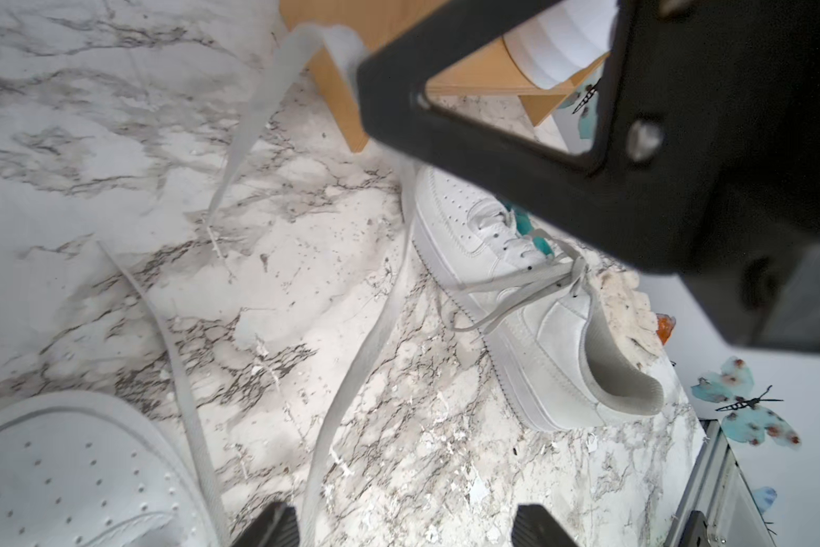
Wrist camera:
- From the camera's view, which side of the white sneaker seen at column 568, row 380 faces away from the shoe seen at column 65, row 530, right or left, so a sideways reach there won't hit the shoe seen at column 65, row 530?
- Right.
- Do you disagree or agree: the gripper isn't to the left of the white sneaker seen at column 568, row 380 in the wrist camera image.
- Disagree.
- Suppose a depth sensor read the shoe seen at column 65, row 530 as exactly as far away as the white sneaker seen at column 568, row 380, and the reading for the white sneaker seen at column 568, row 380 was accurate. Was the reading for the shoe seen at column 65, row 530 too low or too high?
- Too high.
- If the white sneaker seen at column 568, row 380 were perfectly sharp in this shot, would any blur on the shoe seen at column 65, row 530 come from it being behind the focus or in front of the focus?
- In front of the focus.
